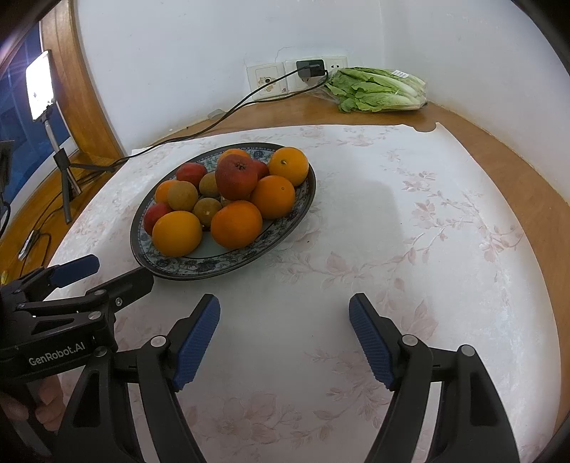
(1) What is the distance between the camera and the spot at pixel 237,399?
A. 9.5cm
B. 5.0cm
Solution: A
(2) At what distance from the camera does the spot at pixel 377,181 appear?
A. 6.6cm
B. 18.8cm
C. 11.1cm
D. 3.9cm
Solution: B
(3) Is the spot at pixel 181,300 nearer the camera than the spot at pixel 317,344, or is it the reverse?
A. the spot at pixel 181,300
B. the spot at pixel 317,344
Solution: B
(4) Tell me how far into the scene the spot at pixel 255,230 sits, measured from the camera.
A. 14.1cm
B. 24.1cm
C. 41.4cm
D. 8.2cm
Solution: A
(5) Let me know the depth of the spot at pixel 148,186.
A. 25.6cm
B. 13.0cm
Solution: A
